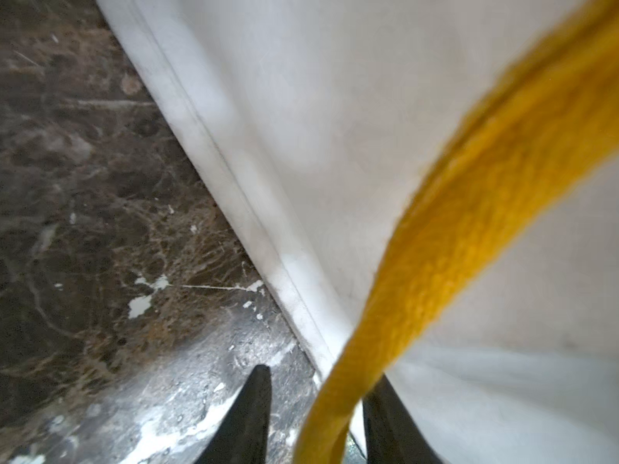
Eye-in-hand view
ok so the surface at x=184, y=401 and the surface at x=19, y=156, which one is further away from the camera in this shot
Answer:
I think the surface at x=184, y=401.
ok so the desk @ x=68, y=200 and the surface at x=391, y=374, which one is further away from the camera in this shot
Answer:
I think the surface at x=391, y=374.
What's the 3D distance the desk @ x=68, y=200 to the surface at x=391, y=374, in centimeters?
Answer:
Approximately 16.9cm.
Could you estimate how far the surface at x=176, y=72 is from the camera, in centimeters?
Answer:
Depth: 12.2cm.
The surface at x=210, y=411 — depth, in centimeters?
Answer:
I'd estimate 13.6cm.
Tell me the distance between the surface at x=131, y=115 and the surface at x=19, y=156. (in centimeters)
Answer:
approx 4.3cm
